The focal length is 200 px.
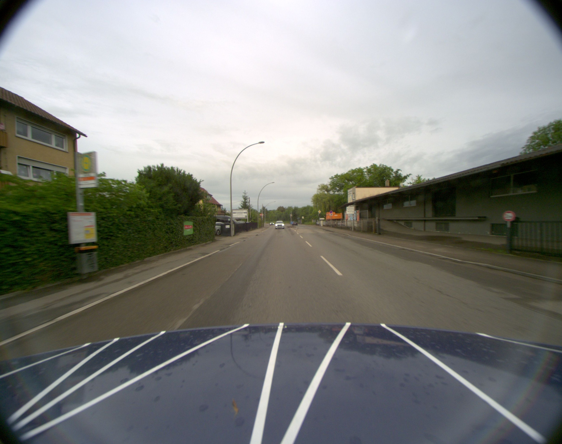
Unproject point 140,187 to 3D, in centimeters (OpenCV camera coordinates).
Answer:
(-664, -173, 928)

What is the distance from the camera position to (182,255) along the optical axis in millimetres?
9892

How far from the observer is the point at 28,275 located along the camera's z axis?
4.53 metres

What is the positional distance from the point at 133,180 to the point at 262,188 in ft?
107

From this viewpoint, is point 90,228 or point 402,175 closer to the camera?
point 90,228

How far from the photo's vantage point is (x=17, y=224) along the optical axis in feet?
14.1

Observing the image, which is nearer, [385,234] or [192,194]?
[192,194]

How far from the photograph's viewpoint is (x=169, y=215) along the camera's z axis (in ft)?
32.6

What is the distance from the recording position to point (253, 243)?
15570 millimetres

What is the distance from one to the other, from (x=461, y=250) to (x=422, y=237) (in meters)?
5.87

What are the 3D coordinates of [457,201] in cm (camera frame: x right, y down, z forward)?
(1437, -185, 1618)

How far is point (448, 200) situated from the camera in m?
17.4

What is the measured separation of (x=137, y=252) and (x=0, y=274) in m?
3.68

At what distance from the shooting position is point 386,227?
23830 millimetres

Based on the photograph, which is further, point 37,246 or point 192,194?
point 192,194

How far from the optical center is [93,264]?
214 inches

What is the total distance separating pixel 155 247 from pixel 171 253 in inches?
56.2

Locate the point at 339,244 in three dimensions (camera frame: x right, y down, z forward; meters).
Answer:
(4.25, 1.46, 14.64)

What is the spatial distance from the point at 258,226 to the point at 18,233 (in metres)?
38.2

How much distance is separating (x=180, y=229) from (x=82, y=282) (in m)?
5.70

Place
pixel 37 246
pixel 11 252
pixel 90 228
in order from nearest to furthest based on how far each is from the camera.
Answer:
pixel 11 252 → pixel 37 246 → pixel 90 228

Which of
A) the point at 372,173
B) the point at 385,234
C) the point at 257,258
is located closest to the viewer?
the point at 257,258

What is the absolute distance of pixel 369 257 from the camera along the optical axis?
9.08 meters
